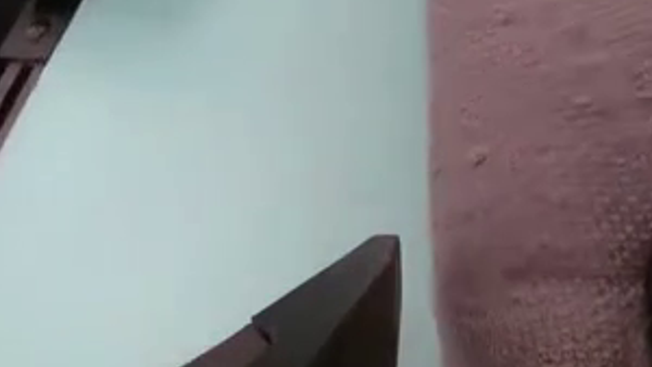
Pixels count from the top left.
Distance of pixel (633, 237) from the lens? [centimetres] 10.1 cm or so.
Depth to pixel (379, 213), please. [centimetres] 14.6 cm from the camera.
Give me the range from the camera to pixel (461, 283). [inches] It's 4.2 in away.
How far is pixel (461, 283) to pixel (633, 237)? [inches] It's about 1.1 in.
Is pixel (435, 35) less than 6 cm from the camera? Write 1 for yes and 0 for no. 0
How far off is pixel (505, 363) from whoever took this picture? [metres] It's roughly 0.102 m from the lens.
